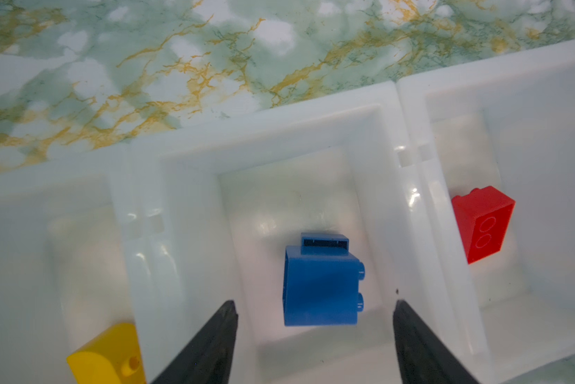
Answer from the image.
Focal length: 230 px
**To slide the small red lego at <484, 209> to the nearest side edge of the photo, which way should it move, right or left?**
right

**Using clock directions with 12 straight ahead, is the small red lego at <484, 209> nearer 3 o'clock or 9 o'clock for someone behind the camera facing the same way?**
3 o'clock

